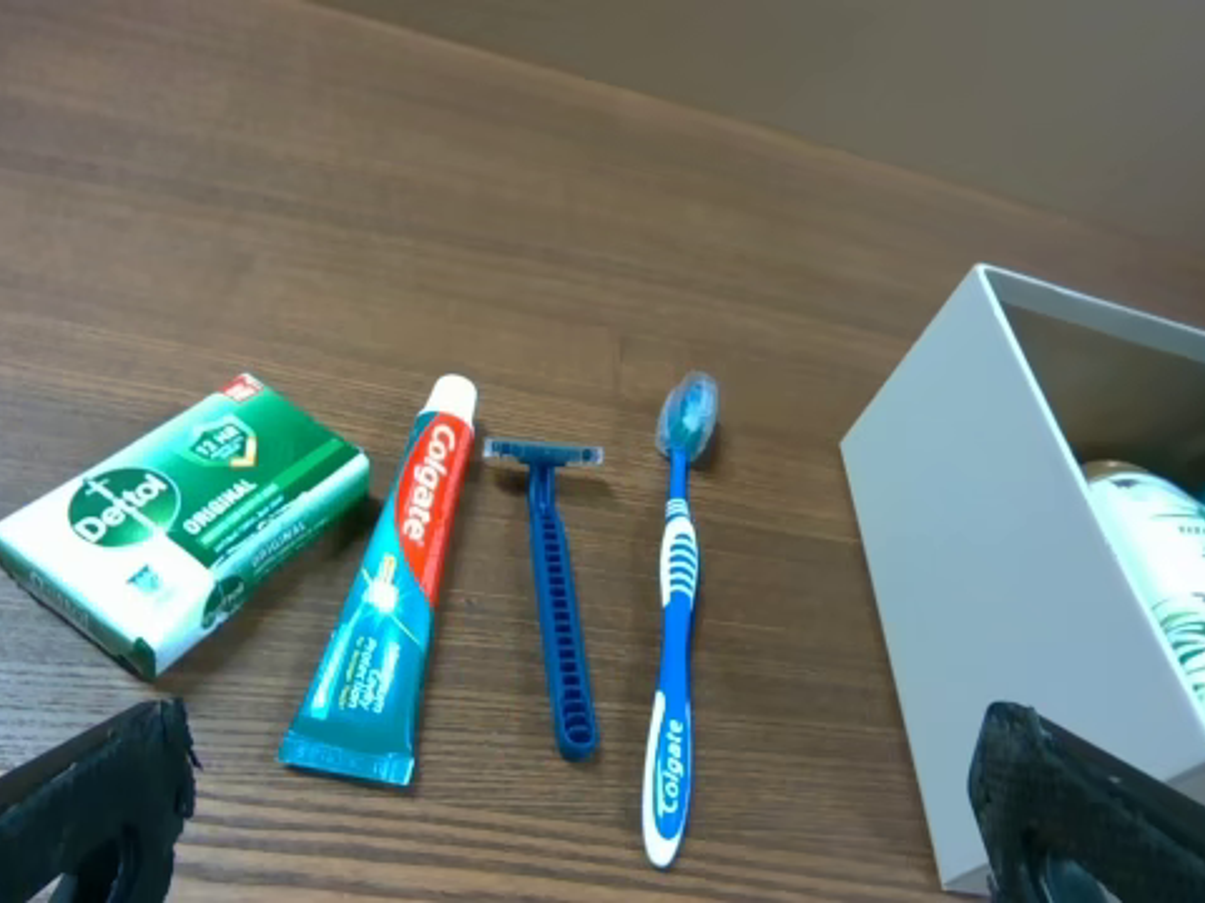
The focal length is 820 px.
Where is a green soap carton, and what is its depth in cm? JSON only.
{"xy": [141, 550], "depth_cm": 21.3}
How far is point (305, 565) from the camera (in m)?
0.255
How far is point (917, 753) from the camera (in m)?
0.268
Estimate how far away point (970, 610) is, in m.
0.259
